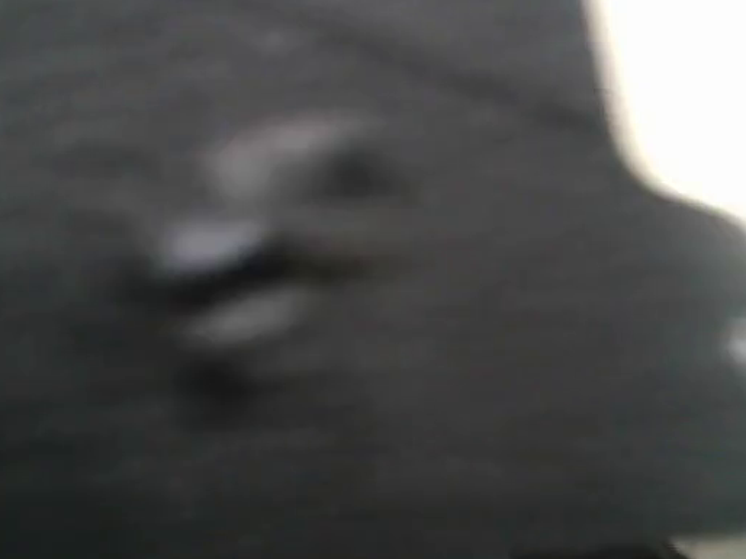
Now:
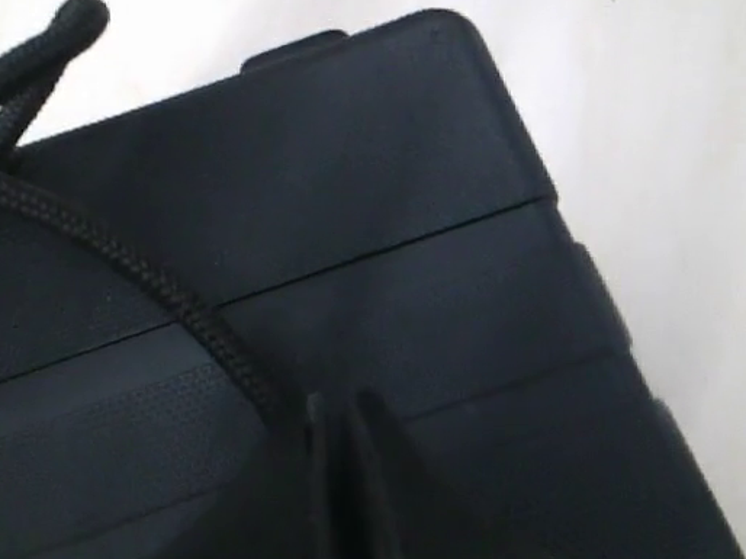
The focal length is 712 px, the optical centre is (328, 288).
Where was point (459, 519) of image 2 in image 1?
on the gripper
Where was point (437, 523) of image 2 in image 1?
on the gripper
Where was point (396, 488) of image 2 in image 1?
on the gripper
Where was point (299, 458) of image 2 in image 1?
on the gripper
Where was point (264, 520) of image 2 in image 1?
on the gripper
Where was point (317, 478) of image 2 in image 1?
on the gripper
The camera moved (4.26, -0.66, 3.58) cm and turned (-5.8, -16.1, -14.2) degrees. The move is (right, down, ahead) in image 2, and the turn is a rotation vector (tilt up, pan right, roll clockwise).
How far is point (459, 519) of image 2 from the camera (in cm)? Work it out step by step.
In image 1: it moves with the camera, so can't triangulate
Depth by eye ~ 7.6 cm
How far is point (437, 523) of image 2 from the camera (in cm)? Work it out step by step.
In image 1: it moves with the camera, so can't triangulate
Depth by eye ~ 7.5 cm
